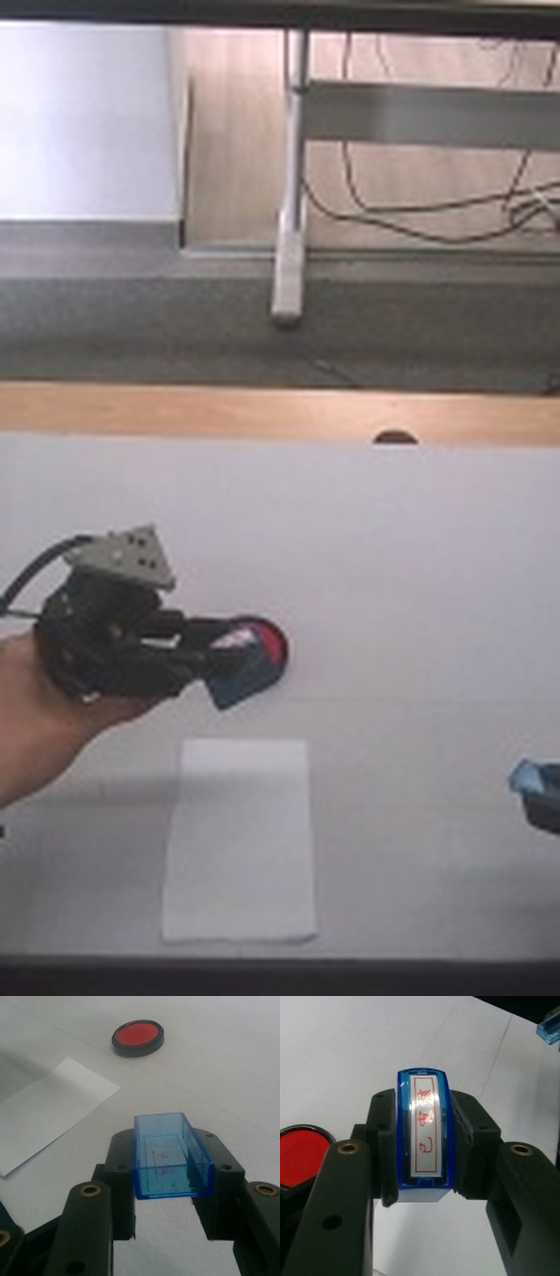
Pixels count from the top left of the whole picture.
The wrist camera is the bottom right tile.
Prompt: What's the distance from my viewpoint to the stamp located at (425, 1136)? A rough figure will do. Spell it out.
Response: Ninety-three millimetres

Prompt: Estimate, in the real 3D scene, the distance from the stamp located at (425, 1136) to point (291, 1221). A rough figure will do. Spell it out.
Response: Fifty-one millimetres

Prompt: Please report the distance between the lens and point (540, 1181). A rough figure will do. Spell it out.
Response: Sixty-five millimetres

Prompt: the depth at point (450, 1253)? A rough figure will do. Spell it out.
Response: Two hundred nineteen millimetres

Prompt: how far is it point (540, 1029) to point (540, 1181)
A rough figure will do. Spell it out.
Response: Two hundred forty-two millimetres

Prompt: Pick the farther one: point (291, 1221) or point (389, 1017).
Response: Point (389, 1017)

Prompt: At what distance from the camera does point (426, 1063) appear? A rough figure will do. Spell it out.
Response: Three hundred thirty-four millimetres

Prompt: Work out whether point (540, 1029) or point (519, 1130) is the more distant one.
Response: Point (519, 1130)

